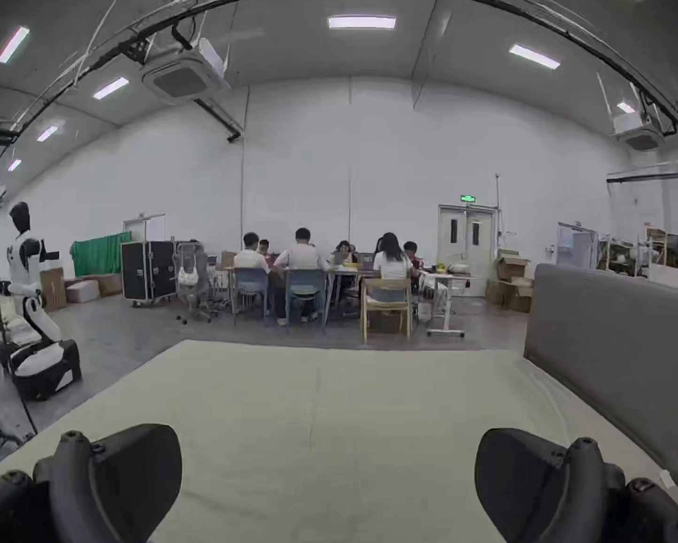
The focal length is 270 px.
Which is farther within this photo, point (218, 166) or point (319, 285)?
point (218, 166)

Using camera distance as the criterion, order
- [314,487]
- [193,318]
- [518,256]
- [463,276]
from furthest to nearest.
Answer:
[518,256] > [193,318] > [463,276] > [314,487]

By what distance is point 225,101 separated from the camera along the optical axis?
19.275 feet

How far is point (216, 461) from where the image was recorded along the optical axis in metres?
0.523

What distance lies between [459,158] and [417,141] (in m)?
1.106

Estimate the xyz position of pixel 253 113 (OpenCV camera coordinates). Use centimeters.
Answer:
(-211.6, -408.8, 587.6)

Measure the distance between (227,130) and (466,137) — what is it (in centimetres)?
566.8

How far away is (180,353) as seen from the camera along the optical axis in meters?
1.226

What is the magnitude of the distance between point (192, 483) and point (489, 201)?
707.8 centimetres

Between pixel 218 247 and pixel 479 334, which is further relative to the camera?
pixel 218 247

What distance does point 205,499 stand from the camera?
15.43 inches

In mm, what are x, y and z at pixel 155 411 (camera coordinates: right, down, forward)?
(-636, 467, 689)

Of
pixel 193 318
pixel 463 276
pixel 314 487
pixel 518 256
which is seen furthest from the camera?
pixel 518 256

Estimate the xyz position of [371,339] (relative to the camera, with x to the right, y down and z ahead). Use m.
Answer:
(0.381, 0.793, 3.041)

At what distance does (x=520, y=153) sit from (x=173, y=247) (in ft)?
28.578

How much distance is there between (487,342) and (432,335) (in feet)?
2.324

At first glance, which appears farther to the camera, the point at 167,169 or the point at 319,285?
the point at 167,169

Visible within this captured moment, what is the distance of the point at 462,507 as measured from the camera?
38.4 centimetres

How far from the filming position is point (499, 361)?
3.819 feet

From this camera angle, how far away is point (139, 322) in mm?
3382

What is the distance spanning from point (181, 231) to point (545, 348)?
7470mm

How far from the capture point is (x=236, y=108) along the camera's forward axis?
5.881 m

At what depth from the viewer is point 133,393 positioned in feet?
2.528
